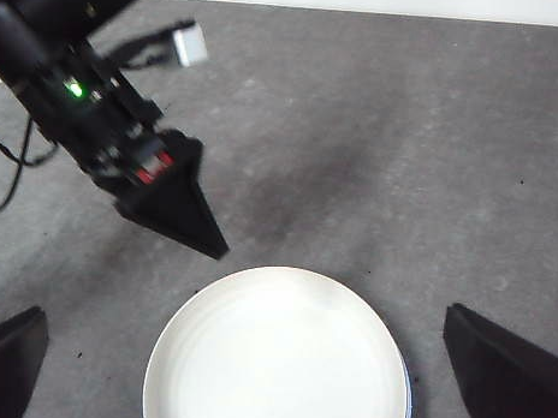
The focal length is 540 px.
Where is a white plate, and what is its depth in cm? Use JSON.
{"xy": [277, 383], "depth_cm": 44.3}
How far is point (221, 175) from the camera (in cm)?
63.5
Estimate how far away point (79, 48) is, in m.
0.304
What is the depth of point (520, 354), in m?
0.095
